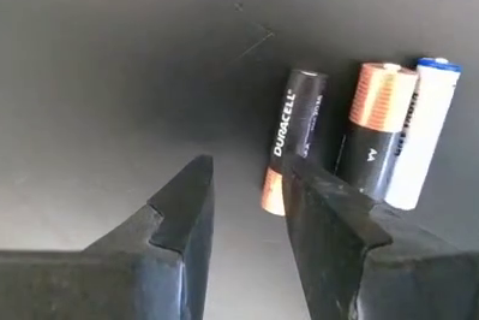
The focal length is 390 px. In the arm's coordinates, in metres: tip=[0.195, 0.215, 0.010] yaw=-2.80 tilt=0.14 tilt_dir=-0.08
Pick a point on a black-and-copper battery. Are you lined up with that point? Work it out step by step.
Black-and-copper battery: pixel (306, 83)
Spot straight below the gripper: (250, 143)
Gap right in the picture ~ 0.016 m
Gap up in the picture ~ 0.021 m
Picture right, in the arm's axes = (cos(yaw), sin(yaw)) = (cos(-2.80), sin(-2.80)) = (-0.942, -0.335)
Picture up, in the arm's axes = (-sin(yaw), cos(yaw)) = (0.335, -0.942)
Move = gap right * picture right + gap up * picture up = 0.016 * (-0.942, -0.335) + 0.021 * (0.335, -0.942) = (-0.008, -0.025) m
New position = tip + move = (0.195, 0.215) + (-0.008, -0.025) = (0.187, 0.190) m
Distance to move = sqrt((-0.008)**2 + (-0.025)**2) = 0.026 m
Lined up (within 0.02 m)? 0.026 >= 0.02, so no
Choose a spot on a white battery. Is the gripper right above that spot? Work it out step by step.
White battery: pixel (437, 71)
Spot straight below the gripper: (250, 143)
Gap right in the picture ~ 0.053 m
Gap up in the picture ~ 0.026 m
Picture right, in the arm's axes = (cos(yaw), sin(yaw)) = (cos(-2.80), sin(-2.80)) = (-0.942, -0.335)
Picture up, in the arm's axes = (-sin(yaw), cos(yaw)) = (0.335, -0.942)
Move = gap right * picture right + gap up * picture up = 0.053 * (-0.942, -0.335) + 0.026 * (0.335, -0.942) = (-0.041, -0.042) m
New position = tip + move = (0.195, 0.215) + (-0.041, -0.042) = (0.154, 0.173) m
Distance to move = sqrt((-0.041)**2 + (-0.042)**2) = 0.059 m
Lined up (within 0.02 m)? 0.059 >= 0.02, so no
